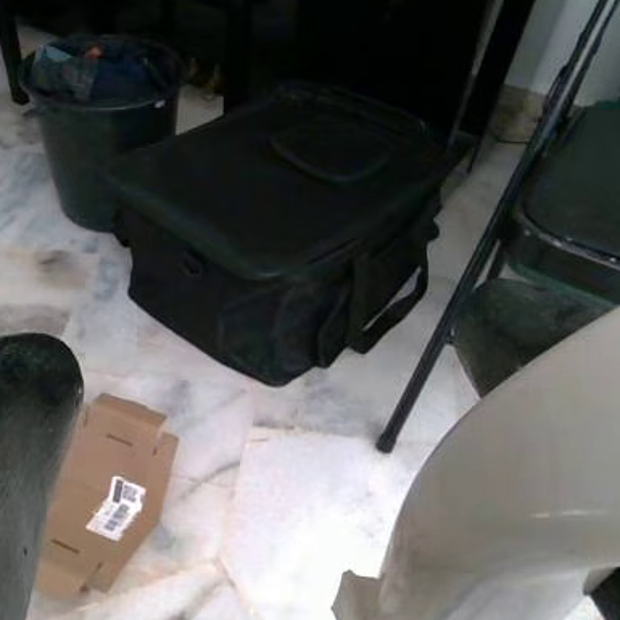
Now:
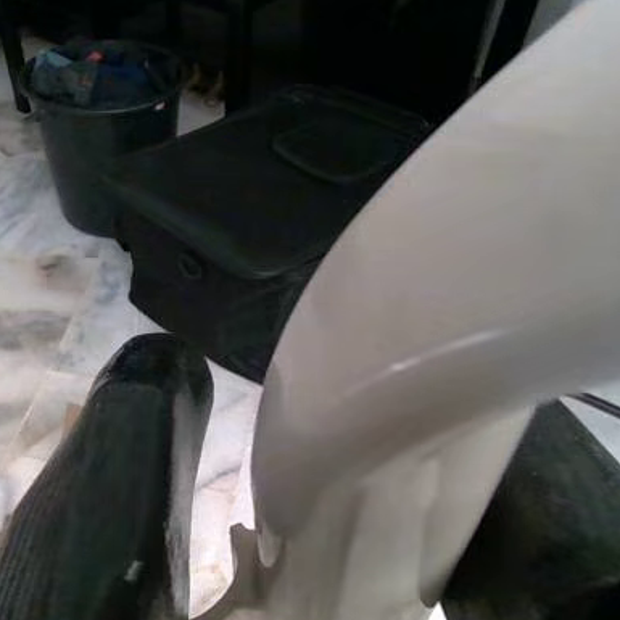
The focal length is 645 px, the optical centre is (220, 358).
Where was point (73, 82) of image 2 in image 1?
[73, 79]
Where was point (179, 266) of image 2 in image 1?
[180, 264]
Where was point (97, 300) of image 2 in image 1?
[96, 296]
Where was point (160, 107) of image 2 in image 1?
[160, 104]
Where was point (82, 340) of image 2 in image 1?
[83, 336]
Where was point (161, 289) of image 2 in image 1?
[162, 286]
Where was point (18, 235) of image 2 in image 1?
[16, 230]
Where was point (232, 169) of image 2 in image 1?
[232, 168]
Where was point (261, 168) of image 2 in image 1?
[261, 167]
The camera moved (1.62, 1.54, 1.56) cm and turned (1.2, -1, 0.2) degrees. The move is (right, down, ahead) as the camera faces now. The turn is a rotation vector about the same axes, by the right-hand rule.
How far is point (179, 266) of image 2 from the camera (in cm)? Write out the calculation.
Match in image 1: (180, 264)
Lens distortion: small
Corrected for the turn = (180, 264) rotated by (-1.2, 1, -0.2) degrees = (191, 278)
Shift in x = 191 - 179 = 12 px
Pixels from centre = 191 - 220 = -29 px
Depth = (focal length * move right - pixels from centre * move ahead) / shift = (645 * 1.62 - (-29) * 1.56) / 12 = (1044.9 - (-45.24)) / 12 = 1090.14 / 12 = 90.8 cm
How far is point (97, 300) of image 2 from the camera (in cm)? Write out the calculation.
Match in image 1: (96, 296)
Lens distortion: small
Corrected for the turn = (96, 296) rotated by (-1.2, 1, -0.2) degrees = (108, 310)
Shift in x = 108 - 97 = 11 px
Pixels from centre = 108 - 220 = -112 px
Depth = (focal length * move right - pixels from centre * move ahead) / shift = (645 * 1.62 - (-112) * 1.56) / 11 = (1044.9 - (-174.72)) / 11 = 1219.62 / 11 = 110.9 cm
